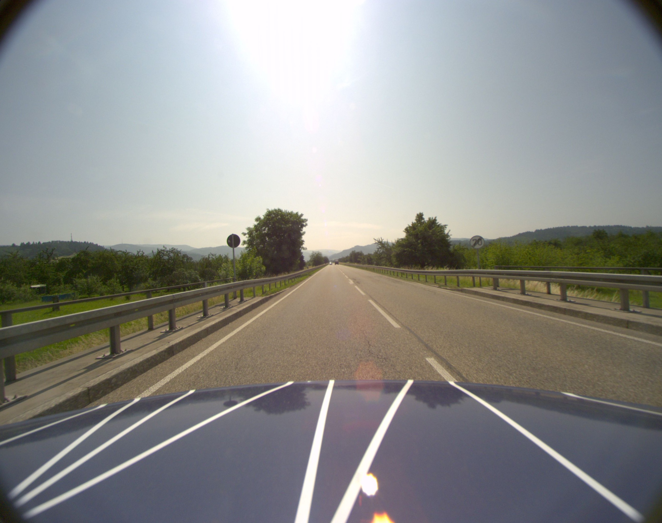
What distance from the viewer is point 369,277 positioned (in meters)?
25.0

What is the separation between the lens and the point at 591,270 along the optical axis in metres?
28.6

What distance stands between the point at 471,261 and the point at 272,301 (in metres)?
48.0

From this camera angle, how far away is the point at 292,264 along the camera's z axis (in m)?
32.3

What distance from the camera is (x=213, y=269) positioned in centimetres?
5192

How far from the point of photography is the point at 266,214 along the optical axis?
32607 mm

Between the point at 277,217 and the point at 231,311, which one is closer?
the point at 231,311

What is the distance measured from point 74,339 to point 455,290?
46.7ft

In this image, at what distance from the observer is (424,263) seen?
29602 millimetres

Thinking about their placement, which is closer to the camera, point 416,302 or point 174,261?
point 416,302

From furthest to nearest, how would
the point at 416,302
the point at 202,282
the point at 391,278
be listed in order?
the point at 202,282 → the point at 391,278 → the point at 416,302

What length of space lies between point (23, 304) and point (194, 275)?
70.2 ft

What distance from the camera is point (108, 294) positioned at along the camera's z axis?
3776 cm

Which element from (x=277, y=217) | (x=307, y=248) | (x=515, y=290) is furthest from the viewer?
(x=307, y=248)

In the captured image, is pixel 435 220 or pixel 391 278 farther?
pixel 435 220

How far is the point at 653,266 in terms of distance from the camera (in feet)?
95.8

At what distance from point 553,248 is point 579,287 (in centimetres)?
3860

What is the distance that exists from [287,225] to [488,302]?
27.4m

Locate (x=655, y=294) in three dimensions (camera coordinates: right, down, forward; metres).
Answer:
(6.22, 0.58, 4.47)

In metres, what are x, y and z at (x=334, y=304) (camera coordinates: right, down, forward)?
(0.08, 1.65, 9.61)

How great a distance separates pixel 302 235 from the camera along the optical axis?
34051mm

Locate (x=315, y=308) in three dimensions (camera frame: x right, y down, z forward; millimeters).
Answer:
(-651, 1684, 8920)

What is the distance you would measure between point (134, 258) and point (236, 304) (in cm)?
6244
